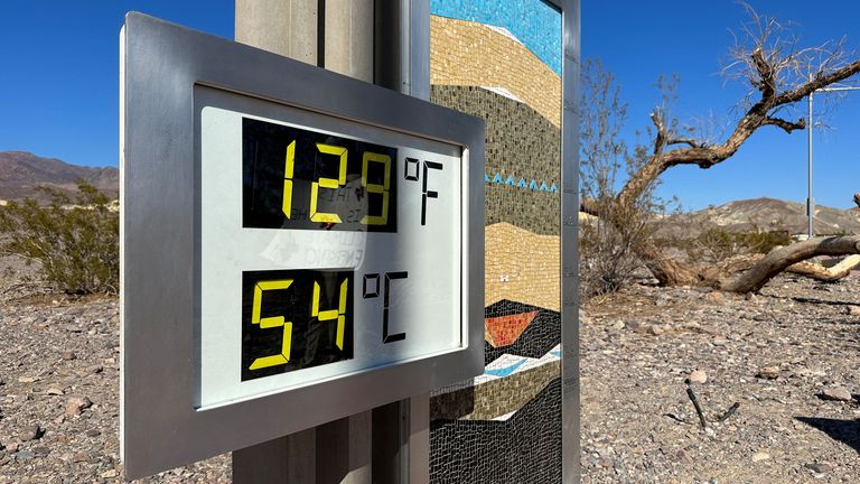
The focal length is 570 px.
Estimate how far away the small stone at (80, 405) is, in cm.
361.1
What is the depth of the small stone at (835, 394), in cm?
403.5
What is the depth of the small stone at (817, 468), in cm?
296.5
